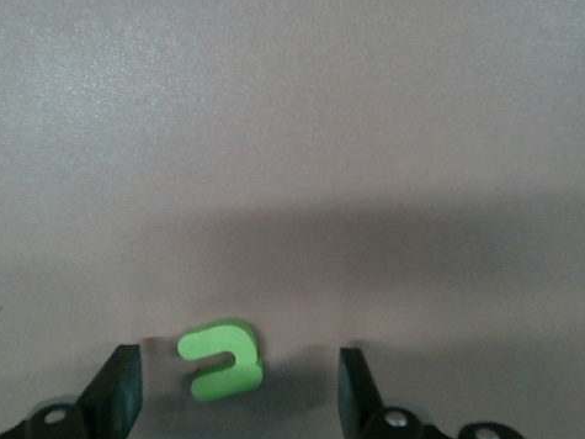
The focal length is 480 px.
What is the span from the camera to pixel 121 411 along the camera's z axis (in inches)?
5.39

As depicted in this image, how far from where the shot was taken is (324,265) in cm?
16.2

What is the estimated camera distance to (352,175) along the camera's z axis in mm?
159

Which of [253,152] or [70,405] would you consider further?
[253,152]

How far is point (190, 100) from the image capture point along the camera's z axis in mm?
154

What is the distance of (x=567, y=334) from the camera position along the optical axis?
16.7 cm

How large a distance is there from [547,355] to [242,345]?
10.4 cm

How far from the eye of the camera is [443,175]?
160 millimetres

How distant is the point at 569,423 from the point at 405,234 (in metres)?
0.09

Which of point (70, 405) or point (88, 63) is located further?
point (88, 63)

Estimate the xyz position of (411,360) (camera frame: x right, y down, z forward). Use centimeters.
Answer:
(4.1, 4.8, 16.7)

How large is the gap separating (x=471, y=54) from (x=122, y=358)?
0.15 m

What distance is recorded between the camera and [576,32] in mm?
155

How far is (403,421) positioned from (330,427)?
0.06m

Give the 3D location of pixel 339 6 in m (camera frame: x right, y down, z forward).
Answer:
(0.015, -0.069, 0.152)

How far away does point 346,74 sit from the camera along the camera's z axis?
155mm

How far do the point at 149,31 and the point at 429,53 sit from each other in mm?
92

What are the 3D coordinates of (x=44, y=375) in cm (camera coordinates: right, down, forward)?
(-8.6, 5.4, 16.4)

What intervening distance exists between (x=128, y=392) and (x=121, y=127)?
8.4 cm

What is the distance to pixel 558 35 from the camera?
6.10 inches

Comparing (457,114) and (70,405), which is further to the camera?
(457,114)
